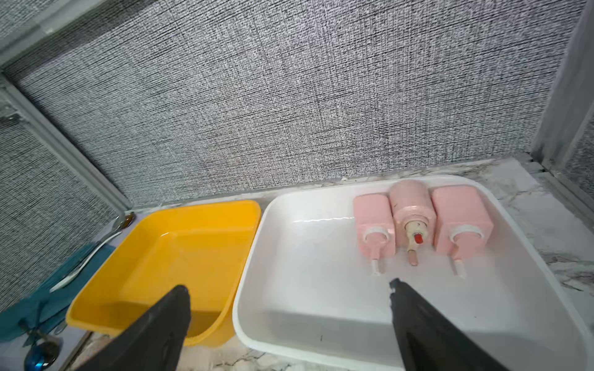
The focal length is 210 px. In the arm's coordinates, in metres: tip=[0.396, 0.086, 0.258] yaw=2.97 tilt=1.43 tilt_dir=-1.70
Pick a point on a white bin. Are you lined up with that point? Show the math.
White bin: pixel (312, 312)
Going straight down, the gripper lands: below the picture
Gap right in the picture ≈ -0.045 m
Gap up in the picture ≈ 0.108 m
Picture right, in the arm's axes = (cos(yaw), sin(yaw)) = (cos(2.97), sin(2.97)) = (-0.985, 0.171)
Picture up, in the arm's axes = (-sin(yaw), cos(yaw)) = (-0.171, -0.985)
Move = gap right × picture right + gap up × picture up = -0.045 × (-0.985, 0.171) + 0.108 × (-0.171, -0.985) = (0.026, -0.114) m
New position = tip + move = (0.396, 0.086) + (0.026, -0.114) = (0.422, -0.028) m
Length of the move = √(0.026² + (-0.114)²) = 0.117 m
Lined up (within 0.02 m)? 0.117 ≥ 0.02, so no
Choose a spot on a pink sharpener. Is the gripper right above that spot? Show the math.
Pink sharpener: pixel (376, 236)
Going straight down, the gripper lands: below the picture
Gap right in the picture ≈ 0.075 m
Gap up in the picture ≈ 0.154 m
Picture right, in the arm's axes = (cos(yaw), sin(yaw)) = (cos(2.97), sin(2.97)) = (-0.985, 0.171)
Picture up, in the arm's axes = (-sin(yaw), cos(yaw)) = (-0.171, -0.985)
Move = gap right × picture right + gap up × picture up = 0.075 × (-0.985, 0.171) + 0.154 × (-0.171, -0.985) = (-0.100, -0.139) m
New position = tip + move = (0.396, 0.086) + (-0.100, -0.139) = (0.296, -0.053) m
Length of the move = √((-0.100)² + (-0.139)²) = 0.171 m
Lined up (within 0.02 m)? 0.171 ≥ 0.02, so no
